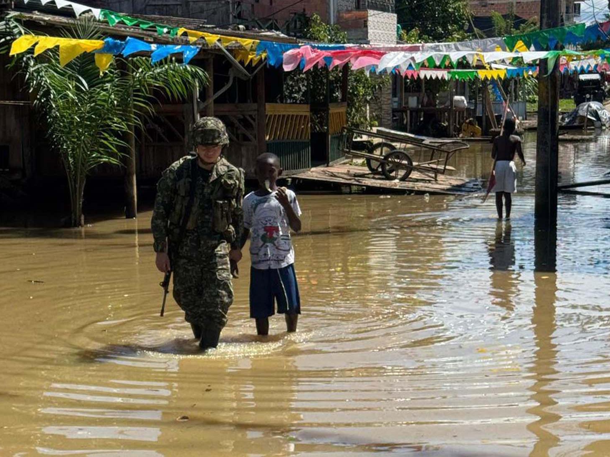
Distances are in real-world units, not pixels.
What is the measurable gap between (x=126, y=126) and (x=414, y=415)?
31.3ft

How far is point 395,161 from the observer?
1965 centimetres

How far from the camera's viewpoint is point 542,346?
7.27 m

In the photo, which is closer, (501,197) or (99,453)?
(99,453)

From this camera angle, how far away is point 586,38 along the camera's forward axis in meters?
13.8

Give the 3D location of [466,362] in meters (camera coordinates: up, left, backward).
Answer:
(-0.91, -1.09, -6.78)

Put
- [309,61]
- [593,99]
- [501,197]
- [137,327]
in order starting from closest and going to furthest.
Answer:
[137,327], [309,61], [501,197], [593,99]

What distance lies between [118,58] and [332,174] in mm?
6640

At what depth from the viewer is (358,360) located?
688 centimetres

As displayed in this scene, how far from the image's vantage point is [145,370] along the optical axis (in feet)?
21.6

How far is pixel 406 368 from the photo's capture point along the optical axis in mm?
6613

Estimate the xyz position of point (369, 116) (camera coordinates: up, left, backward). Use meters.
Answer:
(3.81, -2.21, -34.05)

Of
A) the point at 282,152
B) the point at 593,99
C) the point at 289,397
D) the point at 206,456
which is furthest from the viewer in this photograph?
the point at 593,99

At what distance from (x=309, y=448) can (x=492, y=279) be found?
5638 mm

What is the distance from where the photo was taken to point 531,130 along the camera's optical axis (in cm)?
3989

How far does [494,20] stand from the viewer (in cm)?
4654

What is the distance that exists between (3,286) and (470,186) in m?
11.7

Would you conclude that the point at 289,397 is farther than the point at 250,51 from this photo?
No

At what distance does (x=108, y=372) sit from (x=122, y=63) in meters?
10.9

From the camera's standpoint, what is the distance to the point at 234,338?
7.59 metres

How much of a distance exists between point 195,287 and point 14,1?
8.20 m

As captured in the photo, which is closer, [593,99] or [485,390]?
[485,390]

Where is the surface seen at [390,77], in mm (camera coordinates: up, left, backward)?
(5235, -2967, -34601)
